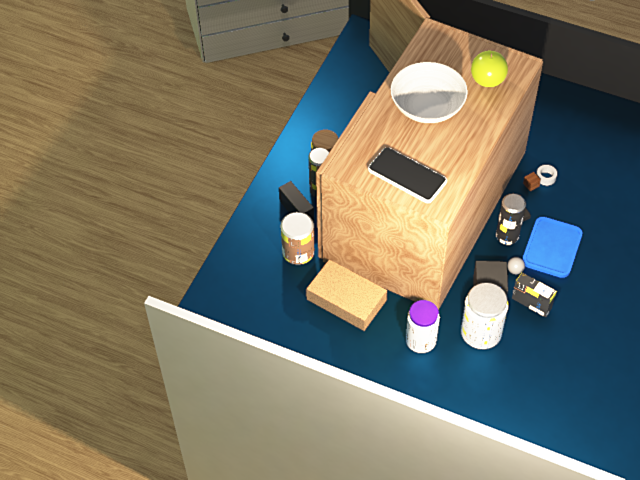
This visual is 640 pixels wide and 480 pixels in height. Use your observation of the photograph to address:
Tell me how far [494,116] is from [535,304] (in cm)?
42.9

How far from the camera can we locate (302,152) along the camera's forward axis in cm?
300.4

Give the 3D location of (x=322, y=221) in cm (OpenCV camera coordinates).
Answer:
(0.5, -4.1, 268.8)

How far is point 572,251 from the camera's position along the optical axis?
2824 millimetres

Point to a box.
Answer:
(346,294)

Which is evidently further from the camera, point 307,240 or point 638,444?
point 307,240

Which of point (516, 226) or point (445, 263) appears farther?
point (516, 226)

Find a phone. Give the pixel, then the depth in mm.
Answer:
[407,174], 2544 mm

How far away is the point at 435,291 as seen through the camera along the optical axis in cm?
268.2

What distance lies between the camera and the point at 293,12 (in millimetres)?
4340

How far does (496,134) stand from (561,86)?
58.1cm

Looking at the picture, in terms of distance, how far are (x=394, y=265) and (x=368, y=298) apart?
96 mm

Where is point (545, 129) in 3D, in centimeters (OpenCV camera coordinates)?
(55.9, -27.4, 303.6)

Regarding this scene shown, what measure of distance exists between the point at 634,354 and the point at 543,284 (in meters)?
0.248

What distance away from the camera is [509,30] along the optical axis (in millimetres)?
3076

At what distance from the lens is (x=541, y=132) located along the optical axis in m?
3.031

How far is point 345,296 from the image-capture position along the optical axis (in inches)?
106.82

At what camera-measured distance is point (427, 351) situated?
267.5cm

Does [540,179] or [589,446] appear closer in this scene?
[589,446]
